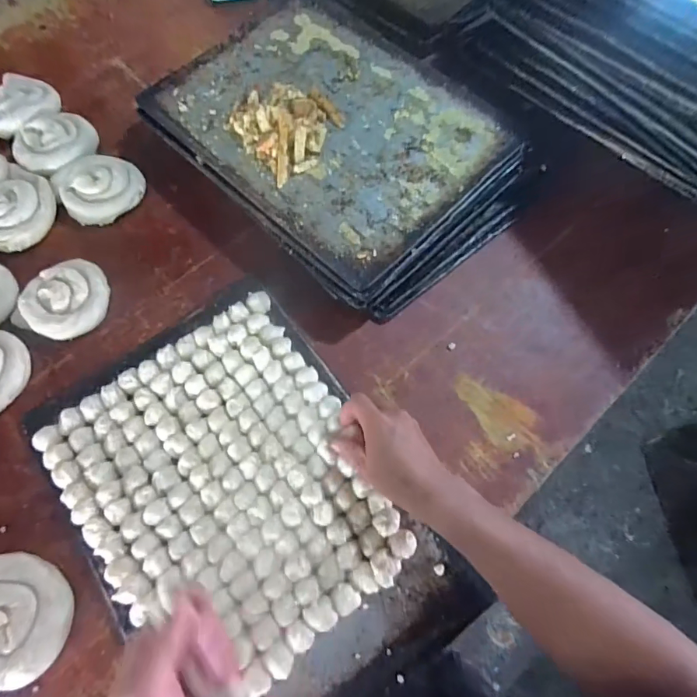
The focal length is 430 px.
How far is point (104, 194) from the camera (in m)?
0.610
